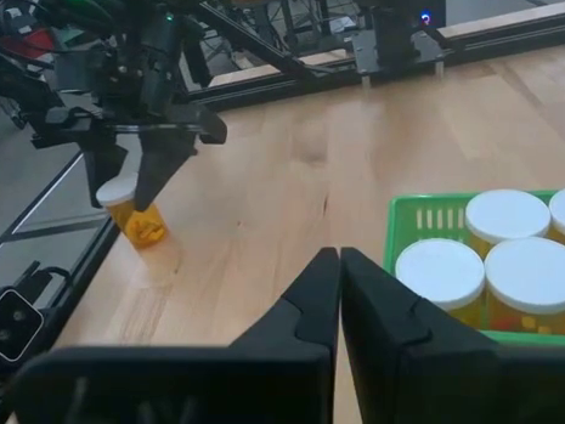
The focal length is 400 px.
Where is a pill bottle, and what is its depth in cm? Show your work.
Location: (506, 213)
Edges: (469, 230), (543, 203)
Size in pixels = √((543 − 469)² + (230 − 203)²) = 79 px
Real size ≈ 4.6 cm
Depth = focal length × real size / size in pixels = 400 × 4.6 / 79 = 23.3 cm
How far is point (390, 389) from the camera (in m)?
0.066
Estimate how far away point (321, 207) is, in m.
0.386
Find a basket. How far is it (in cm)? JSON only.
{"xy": [424, 215], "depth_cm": 28.0}
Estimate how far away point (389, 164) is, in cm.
41.6
